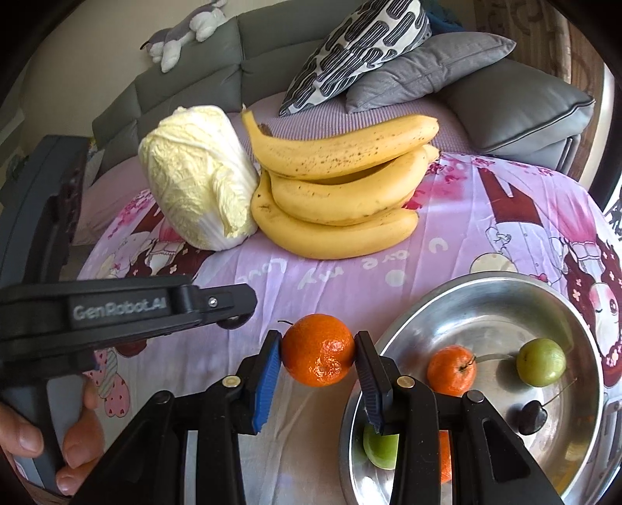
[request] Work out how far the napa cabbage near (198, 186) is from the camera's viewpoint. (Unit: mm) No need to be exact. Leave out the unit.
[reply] 175
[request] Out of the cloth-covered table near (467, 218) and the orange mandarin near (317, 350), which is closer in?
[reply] orange mandarin
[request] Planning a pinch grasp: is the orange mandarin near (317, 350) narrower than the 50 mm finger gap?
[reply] yes
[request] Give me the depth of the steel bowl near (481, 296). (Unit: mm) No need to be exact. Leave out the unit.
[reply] 158
